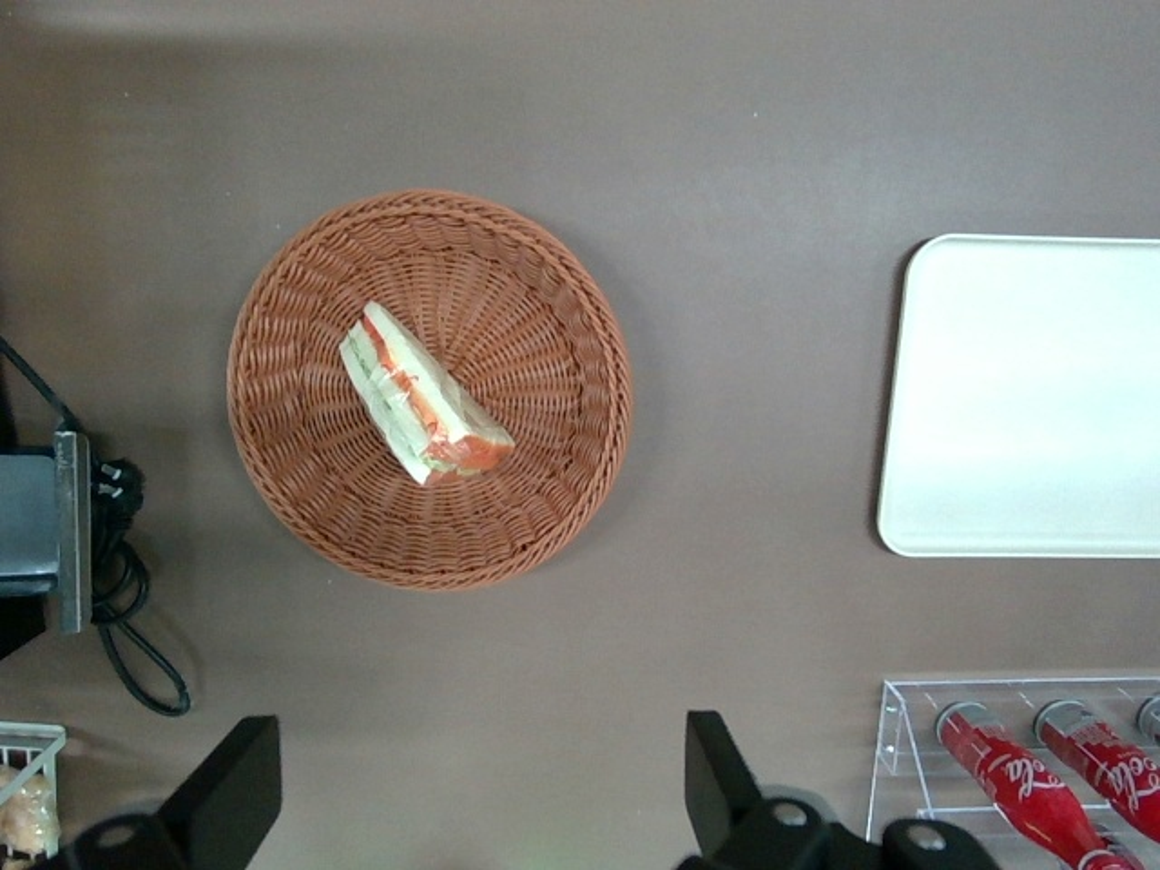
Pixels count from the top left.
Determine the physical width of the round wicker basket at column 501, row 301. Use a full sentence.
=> The span of the round wicker basket at column 501, row 301 from edge to edge is 0.289 meters.
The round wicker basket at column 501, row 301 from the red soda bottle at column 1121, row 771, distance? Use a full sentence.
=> The Euclidean distance from the round wicker basket at column 501, row 301 to the red soda bottle at column 1121, row 771 measures 0.581 meters.
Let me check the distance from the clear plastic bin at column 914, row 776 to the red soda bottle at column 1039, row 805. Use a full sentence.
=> The vector from the clear plastic bin at column 914, row 776 to the red soda bottle at column 1039, row 805 has a length of 0.156 meters.
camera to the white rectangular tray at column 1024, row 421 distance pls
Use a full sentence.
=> The estimated depth of the white rectangular tray at column 1024, row 421 from the camera is 0.583 meters.
